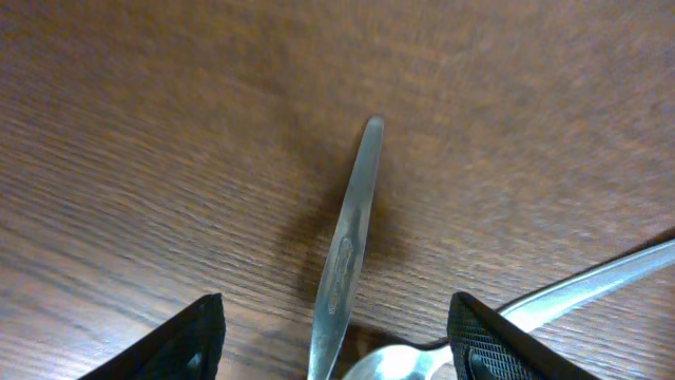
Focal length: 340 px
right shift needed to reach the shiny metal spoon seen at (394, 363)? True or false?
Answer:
true
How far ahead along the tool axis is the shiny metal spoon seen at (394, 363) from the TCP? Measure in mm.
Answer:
6 mm
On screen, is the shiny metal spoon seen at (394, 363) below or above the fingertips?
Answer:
below
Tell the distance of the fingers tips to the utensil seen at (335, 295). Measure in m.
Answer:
0.021 m
